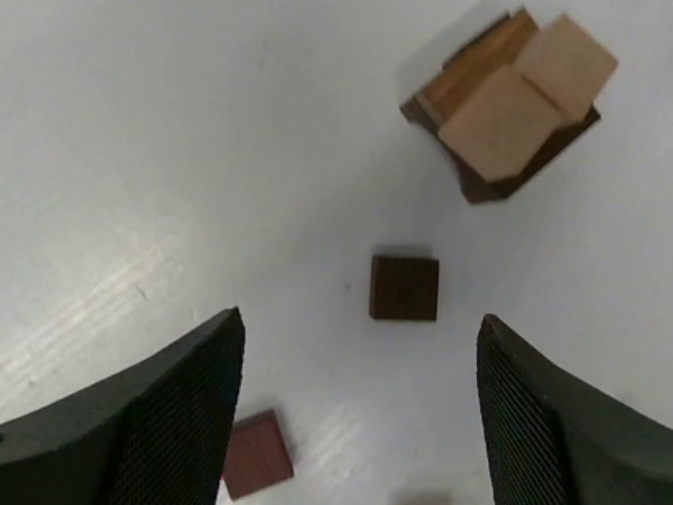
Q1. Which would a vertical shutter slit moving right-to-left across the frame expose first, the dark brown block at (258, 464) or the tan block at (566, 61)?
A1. the tan block

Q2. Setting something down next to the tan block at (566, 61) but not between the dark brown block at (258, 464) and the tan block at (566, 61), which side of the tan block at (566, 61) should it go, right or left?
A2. right

